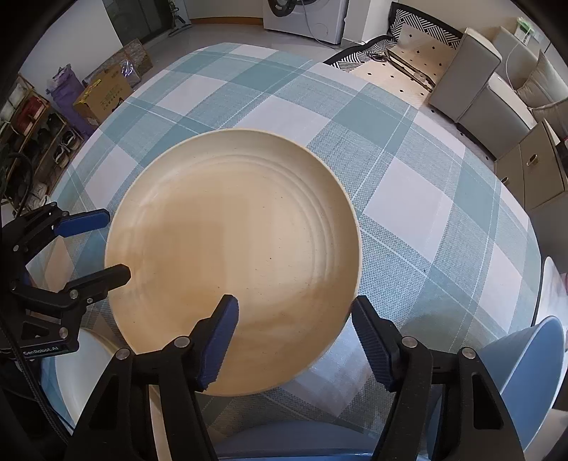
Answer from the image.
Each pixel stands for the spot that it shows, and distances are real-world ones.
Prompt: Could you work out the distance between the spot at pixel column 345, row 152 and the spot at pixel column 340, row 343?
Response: About 16.1 centimeters

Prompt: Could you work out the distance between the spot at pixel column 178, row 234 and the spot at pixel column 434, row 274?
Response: About 21.6 centimeters

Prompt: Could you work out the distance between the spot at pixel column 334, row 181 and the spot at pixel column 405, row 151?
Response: About 10.8 centimeters

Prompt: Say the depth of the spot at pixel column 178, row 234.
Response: About 15.8 centimeters

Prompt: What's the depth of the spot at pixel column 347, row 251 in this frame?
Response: About 13.9 centimeters

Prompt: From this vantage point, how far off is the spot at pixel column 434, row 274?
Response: About 15.7 centimeters

